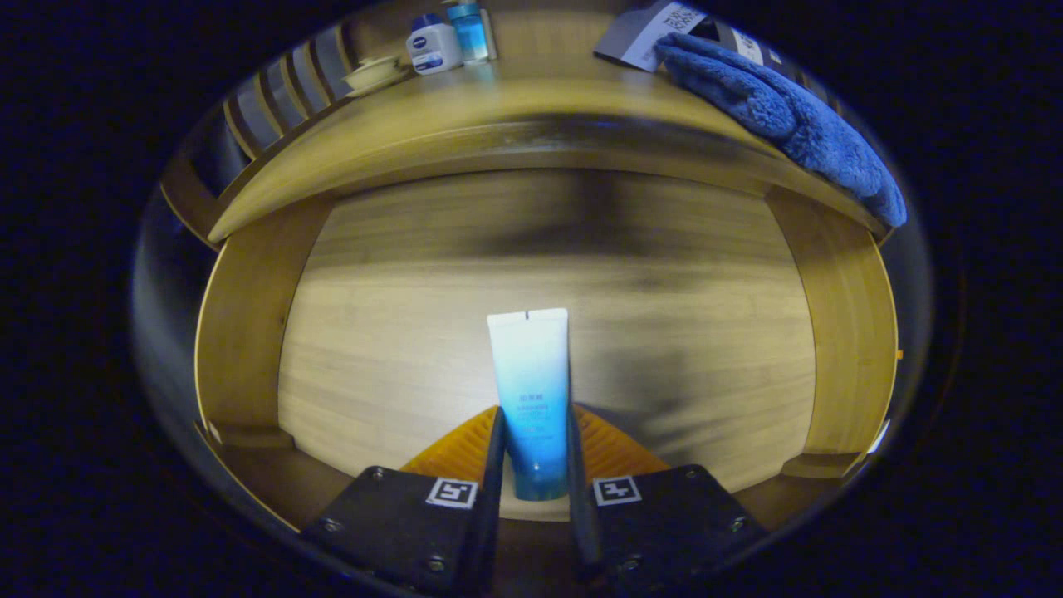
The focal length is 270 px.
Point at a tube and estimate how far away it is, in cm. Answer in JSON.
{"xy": [529, 447], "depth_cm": 12.4}
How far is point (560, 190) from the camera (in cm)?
21.6
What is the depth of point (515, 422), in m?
0.130
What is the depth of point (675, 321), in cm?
17.1
